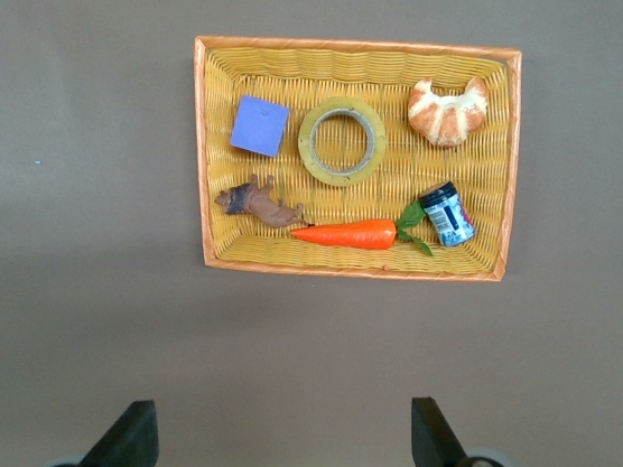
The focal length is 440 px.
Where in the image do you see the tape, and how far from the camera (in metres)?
(342, 142), 0.599 metres

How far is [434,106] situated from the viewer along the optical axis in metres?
0.55

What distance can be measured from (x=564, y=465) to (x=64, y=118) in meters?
0.90

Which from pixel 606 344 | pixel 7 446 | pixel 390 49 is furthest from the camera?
pixel 7 446

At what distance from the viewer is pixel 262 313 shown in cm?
63.4

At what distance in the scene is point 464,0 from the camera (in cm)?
57.1

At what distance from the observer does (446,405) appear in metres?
0.64

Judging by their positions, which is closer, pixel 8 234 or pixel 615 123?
pixel 615 123

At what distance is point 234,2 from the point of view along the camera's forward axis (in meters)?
0.58

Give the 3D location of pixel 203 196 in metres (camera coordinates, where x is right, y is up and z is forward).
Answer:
(-0.136, 0.046, 0.549)

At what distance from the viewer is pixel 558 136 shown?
0.59 m

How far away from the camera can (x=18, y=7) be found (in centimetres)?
59.1

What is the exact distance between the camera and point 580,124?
0.59 meters

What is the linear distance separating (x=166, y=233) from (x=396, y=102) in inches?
14.55

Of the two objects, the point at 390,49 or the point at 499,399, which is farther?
the point at 499,399

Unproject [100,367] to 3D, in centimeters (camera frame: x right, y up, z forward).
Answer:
(-32.2, -20.6, 65.3)

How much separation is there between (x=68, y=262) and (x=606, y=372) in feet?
2.68

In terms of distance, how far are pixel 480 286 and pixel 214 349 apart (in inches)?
15.79
